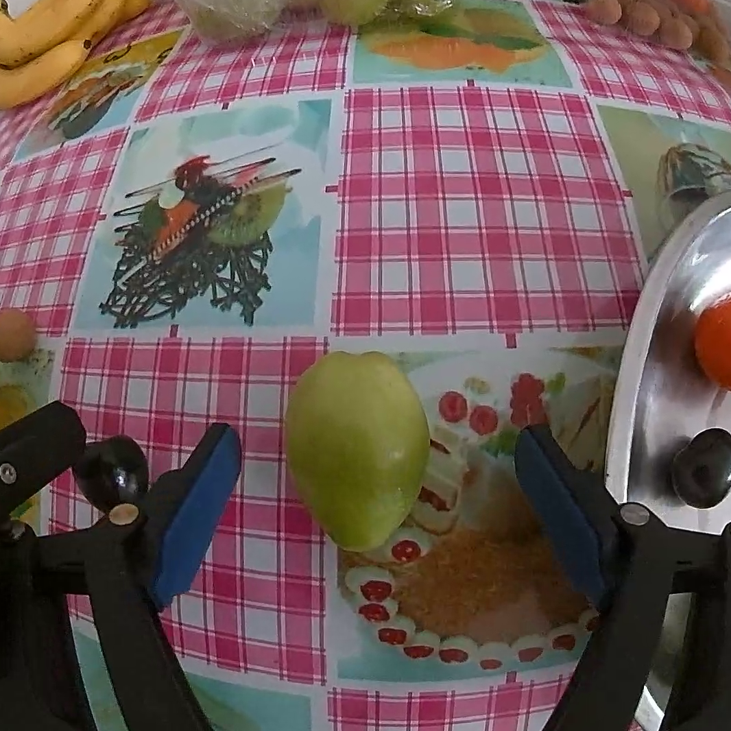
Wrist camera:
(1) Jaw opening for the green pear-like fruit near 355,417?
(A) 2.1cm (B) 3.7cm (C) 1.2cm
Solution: (B) 3.7cm
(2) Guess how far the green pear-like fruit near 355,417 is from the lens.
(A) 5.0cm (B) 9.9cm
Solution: (B) 9.9cm
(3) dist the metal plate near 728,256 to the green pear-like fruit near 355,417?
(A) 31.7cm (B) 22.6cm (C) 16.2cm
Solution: (C) 16.2cm
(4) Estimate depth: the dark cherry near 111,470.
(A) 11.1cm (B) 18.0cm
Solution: (A) 11.1cm
